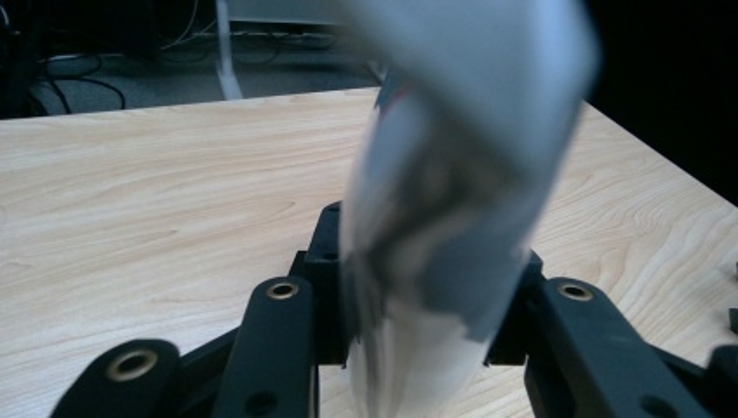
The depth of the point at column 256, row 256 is 297 millimeters.
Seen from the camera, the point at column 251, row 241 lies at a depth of 306 millimeters.
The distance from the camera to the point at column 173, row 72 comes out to 1606 millimeters.
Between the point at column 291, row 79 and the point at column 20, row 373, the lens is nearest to the point at column 20, row 373.
